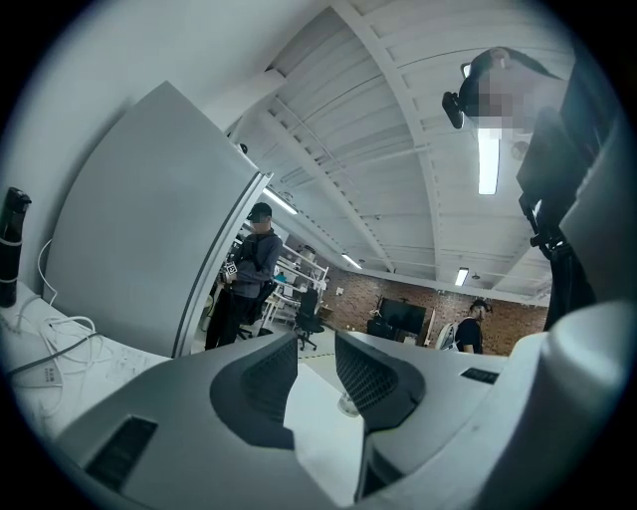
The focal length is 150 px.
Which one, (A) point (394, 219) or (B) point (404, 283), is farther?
(B) point (404, 283)

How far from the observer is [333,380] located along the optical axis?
6.336ft

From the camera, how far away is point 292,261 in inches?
171.45

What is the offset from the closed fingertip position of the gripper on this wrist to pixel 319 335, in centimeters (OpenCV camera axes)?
(1.3, 240.6, 414.6)

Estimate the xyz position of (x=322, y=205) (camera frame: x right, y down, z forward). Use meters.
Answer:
(0.085, -1.126, 3.388)

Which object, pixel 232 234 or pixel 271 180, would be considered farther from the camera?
pixel 271 180

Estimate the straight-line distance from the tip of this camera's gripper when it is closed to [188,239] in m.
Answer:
0.532

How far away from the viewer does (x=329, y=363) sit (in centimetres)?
251.3

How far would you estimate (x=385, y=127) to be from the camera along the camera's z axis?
4.277ft

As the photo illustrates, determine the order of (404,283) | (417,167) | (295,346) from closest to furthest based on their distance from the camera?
(295,346)
(417,167)
(404,283)

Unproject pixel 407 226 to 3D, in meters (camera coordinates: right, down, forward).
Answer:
(1.812, -0.570, 2.817)

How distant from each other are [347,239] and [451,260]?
2948 millimetres

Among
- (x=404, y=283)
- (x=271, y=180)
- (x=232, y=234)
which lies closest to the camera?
(x=232, y=234)

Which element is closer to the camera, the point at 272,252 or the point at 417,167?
the point at 272,252

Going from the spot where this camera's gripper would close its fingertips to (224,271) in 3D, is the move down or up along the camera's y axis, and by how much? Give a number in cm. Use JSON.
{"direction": "down", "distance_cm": 7.8}

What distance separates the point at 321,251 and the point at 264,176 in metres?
4.356

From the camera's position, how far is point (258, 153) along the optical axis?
2445 mm

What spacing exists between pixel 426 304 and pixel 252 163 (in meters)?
5.448

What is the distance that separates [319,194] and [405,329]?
419.4cm

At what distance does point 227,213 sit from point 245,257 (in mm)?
901

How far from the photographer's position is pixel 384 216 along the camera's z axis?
2.863 metres

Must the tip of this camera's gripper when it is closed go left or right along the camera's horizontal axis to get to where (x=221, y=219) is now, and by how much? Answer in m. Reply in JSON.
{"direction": "left", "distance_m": 0.359}

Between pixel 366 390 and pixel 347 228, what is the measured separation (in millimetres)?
4037

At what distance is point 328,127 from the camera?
1.570 m

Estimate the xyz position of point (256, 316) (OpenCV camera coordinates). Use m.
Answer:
(-0.918, 0.904, 2.015)

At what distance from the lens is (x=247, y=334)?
7.471 ft

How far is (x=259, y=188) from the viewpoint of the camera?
1.843ft
